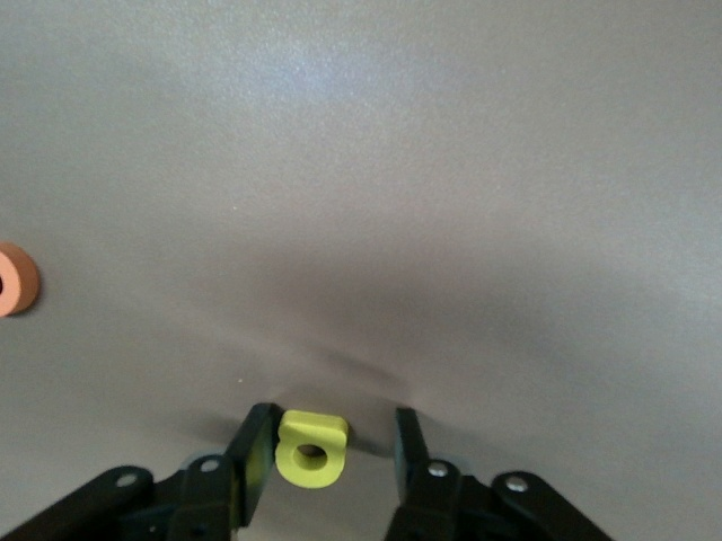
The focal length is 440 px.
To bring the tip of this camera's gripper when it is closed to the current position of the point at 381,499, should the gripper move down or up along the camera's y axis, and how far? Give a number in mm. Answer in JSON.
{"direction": "down", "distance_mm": 25}

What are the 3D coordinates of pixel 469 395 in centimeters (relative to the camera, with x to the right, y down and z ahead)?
(3.7, 4.3, 15.2)

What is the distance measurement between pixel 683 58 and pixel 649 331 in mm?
85

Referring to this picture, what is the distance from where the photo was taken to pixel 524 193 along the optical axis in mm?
137

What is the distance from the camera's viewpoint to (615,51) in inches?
5.06

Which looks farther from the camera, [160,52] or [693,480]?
[693,480]

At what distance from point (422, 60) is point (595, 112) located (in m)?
0.055

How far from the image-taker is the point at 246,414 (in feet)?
0.510

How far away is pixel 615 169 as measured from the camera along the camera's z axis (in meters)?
0.135

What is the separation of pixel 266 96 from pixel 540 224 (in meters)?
0.095

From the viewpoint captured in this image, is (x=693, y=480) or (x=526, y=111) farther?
(x=693, y=480)

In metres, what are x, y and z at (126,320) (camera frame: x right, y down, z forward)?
(-0.082, 0.017, 0.149)

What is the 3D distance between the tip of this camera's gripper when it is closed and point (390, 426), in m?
0.023

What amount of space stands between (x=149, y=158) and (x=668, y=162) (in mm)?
163

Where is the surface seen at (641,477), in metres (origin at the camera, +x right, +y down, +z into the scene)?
(0.100, 0.074, 0.156)

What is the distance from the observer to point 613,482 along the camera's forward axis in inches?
6.19

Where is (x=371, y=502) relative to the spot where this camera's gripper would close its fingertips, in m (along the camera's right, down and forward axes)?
(0.014, 0.026, -0.002)

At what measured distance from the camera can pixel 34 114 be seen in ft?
0.447

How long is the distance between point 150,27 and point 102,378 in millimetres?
118

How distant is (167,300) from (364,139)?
3.34 inches

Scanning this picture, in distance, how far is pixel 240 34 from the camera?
13.0 centimetres

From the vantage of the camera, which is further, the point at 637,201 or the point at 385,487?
the point at 385,487

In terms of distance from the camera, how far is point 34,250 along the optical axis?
0.145 meters

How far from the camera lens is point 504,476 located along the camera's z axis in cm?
11.0

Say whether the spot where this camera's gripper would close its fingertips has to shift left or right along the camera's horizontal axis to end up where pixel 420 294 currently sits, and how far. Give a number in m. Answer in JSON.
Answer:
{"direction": "right", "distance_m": 0.029}
